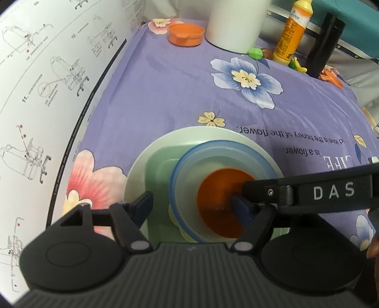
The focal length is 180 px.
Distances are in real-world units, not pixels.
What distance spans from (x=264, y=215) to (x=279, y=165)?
0.567 ft

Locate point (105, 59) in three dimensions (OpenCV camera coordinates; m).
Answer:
(-0.174, -0.187, 0.289)

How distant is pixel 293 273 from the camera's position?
39 millimetres

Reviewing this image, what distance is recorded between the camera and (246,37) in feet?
1.191

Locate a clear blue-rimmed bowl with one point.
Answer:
[189, 175]

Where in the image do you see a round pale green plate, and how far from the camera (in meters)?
(142,163), 0.188 meters

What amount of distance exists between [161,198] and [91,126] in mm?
159

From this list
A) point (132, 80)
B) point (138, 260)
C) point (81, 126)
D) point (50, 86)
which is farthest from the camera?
point (132, 80)

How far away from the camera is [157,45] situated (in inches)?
14.13

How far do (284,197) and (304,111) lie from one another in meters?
0.317

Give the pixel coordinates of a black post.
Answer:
[324, 42]

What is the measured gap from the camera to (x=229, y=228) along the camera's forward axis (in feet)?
0.437

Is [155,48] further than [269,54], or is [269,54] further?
[269,54]

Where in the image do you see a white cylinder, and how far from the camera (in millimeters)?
(234, 24), 336 millimeters

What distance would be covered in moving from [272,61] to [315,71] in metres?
0.165

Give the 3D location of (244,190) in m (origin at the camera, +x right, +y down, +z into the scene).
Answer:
(0.043, 0.031, 0.135)

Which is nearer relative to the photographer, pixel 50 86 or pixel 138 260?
pixel 138 260

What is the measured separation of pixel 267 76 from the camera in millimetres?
360

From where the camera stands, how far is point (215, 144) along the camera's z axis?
0.171 meters

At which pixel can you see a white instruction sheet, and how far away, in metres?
[47, 83], 0.179 metres

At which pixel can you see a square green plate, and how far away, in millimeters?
[159,165], 198 millimeters

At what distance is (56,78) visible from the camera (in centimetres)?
19.3

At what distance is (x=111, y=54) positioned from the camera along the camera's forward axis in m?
0.306
